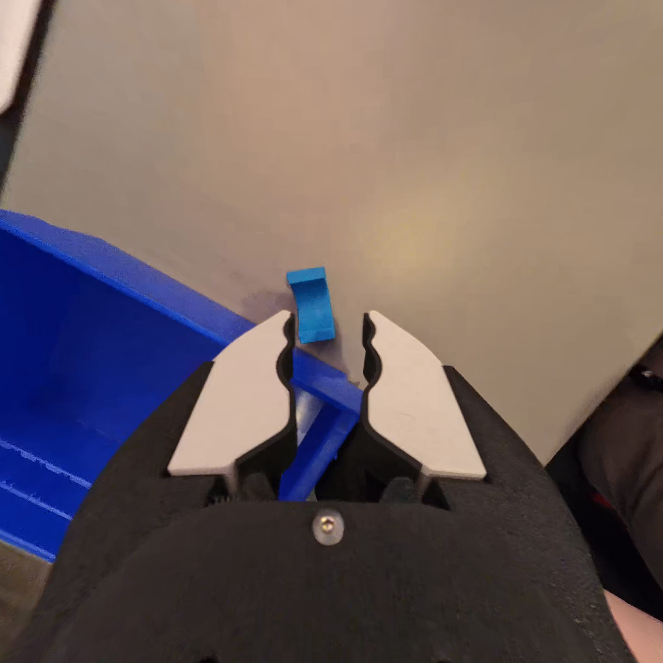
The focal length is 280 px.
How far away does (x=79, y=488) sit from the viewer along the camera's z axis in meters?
0.245

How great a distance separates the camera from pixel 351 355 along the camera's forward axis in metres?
0.268

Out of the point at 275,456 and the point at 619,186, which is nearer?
the point at 275,456

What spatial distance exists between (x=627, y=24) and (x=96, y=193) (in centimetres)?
44.6

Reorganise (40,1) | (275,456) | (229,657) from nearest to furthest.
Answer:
(229,657), (275,456), (40,1)

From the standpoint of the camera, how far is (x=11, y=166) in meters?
0.246

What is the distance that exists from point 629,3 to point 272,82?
0.896 feet

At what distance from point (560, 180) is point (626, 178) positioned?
52 millimetres

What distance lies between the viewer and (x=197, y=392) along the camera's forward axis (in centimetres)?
8.1

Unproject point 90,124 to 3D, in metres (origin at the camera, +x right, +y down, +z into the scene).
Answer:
(-0.205, -0.176, 0.237)

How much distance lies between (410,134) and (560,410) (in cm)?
28.8

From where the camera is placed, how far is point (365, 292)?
10.08 inches

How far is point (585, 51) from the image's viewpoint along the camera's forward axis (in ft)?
0.699

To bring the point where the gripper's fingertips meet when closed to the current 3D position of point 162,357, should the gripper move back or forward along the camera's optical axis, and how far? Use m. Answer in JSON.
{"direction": "forward", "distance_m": 0.130}

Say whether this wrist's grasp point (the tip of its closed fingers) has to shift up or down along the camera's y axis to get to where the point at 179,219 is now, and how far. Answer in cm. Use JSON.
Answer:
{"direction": "up", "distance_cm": 9.2}

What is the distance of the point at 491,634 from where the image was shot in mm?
39

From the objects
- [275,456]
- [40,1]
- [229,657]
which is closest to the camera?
[229,657]

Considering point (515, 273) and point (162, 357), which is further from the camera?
point (162, 357)

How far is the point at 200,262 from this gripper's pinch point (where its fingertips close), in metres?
0.173

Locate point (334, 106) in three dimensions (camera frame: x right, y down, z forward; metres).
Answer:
(0.003, -0.184, 0.228)

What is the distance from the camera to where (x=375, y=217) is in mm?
243

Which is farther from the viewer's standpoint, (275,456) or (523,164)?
(523,164)

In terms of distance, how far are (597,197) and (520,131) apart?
0.085 meters

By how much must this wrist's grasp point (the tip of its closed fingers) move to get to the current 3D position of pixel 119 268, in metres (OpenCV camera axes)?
(-0.144, -0.036, 0.047)

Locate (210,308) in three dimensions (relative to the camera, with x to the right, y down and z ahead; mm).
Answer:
(-97, -18, 223)

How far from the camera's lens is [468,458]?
6.5 centimetres

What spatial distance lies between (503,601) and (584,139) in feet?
1.055
